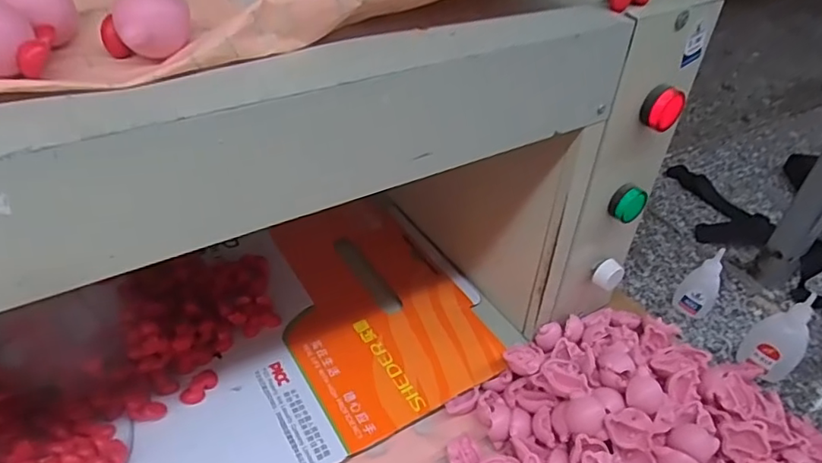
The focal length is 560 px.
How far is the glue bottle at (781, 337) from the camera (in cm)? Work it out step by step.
Edge pixels: (813, 292), (760, 366)
Real size ≈ 7.9 cm
Size in pixels = √((813 − 760)² + (366 − 292)²) = 91 px
Distance = focal length × real size / size in pixels = 560 × 7.9 / 91 = 48.6 cm
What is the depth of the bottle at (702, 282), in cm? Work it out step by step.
Edge pixels: (725, 248), (680, 311)
Real size ≈ 7.5 cm
Size in pixels = √((725 − 680)² + (311 − 248)²) = 77 px
Distance = focal length × real size / size in pixels = 560 × 7.5 / 77 = 54.5 cm
